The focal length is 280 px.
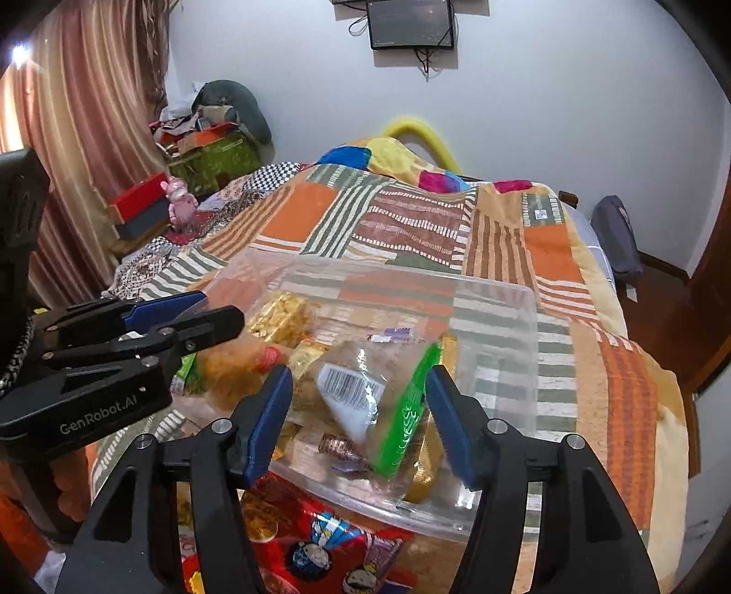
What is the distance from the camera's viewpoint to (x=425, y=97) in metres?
1.094

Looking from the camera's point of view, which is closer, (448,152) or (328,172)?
(328,172)

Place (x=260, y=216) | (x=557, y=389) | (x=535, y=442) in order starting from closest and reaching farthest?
(x=535, y=442) → (x=557, y=389) → (x=260, y=216)

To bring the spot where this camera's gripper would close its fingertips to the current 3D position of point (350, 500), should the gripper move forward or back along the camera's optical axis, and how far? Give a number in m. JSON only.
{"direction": "back", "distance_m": 0.031}

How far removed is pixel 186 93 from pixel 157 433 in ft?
6.803

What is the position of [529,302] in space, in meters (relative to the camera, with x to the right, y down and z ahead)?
(0.112, -0.001, 0.159)

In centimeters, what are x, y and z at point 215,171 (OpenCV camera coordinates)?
(-78.6, -73.5, 130.8)

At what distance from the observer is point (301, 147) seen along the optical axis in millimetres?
1511

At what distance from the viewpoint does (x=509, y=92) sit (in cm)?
90.6

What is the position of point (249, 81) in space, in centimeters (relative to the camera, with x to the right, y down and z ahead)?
(-66.0, -135.7, 123.4)

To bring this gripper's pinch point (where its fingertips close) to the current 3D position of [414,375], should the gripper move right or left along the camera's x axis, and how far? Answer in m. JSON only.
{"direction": "right", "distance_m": 0.028}

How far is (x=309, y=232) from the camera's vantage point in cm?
54.6

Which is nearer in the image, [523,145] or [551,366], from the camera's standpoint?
[551,366]

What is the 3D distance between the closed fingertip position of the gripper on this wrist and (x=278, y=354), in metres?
0.086

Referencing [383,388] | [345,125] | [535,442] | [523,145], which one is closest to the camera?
[535,442]

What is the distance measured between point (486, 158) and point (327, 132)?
0.886 meters

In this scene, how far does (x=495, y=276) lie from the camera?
0.404m

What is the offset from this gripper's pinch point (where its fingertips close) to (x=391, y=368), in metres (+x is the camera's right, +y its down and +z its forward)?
(0.016, -0.005, 0.008)

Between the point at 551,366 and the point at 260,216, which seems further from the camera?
the point at 260,216

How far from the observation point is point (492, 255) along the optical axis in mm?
442

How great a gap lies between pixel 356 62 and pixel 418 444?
5.212 ft

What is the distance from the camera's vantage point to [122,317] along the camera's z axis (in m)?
0.125

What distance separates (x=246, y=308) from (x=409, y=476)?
0.208 m

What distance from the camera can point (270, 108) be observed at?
4.457ft

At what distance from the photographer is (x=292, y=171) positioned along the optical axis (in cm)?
93.9

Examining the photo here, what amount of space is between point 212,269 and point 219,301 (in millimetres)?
305

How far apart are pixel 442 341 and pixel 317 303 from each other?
0.481 feet
